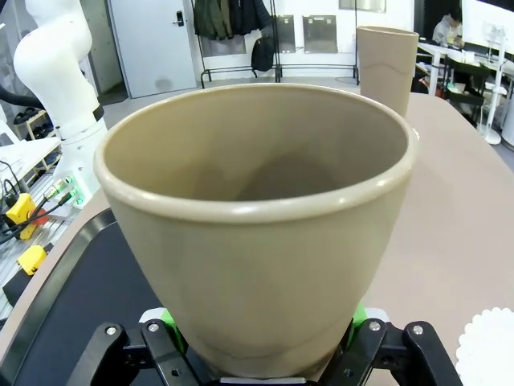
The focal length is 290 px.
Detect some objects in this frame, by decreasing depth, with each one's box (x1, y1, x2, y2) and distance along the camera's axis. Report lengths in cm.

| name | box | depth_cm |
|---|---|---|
| clothes rack | [190, 0, 281, 88] | 348.3 |
| clothes rack | [271, 0, 360, 85] | 340.7 |
| white door | [109, 0, 197, 98] | 328.3 |
| black bag | [251, 37, 275, 72] | 321.2 |
| dark jacket | [230, 0, 271, 35] | 294.7 |
| white desk | [418, 43, 459, 96] | 196.3 |
| white desk | [0, 138, 60, 183] | 73.0 |
| black tray | [0, 209, 162, 386] | 23.7 |

